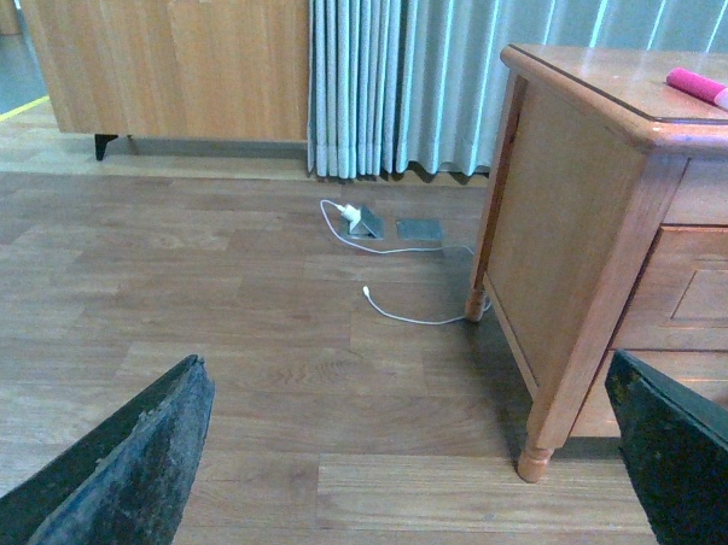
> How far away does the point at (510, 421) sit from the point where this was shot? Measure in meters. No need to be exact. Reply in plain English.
Depth: 0.78 m.
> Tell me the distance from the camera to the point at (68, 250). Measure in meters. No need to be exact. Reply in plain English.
About 1.15 m.
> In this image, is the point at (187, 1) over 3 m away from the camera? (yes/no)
No.
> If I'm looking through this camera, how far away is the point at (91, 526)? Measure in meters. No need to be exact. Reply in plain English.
Roughly 0.06 m.
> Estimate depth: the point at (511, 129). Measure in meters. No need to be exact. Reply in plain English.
Approximately 0.75 m.
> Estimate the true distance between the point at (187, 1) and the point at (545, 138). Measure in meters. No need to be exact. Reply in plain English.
Best guess: 1.20 m.
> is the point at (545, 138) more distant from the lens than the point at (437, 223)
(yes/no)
No.
